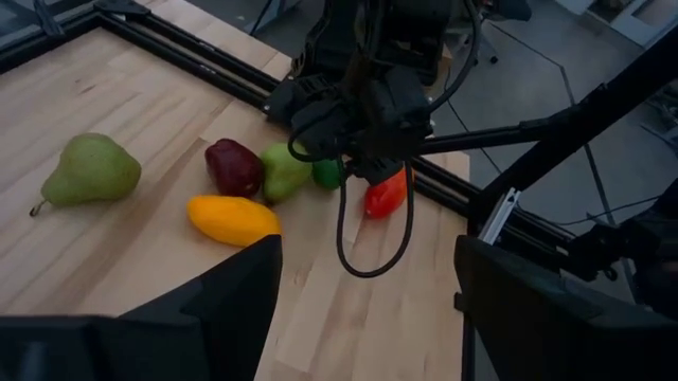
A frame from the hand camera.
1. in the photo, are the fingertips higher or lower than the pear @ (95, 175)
Lower
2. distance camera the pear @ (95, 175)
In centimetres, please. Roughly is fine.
Around 36 cm
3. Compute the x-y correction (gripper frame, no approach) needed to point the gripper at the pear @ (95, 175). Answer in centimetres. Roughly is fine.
Left: 27 cm, then down: 5 cm
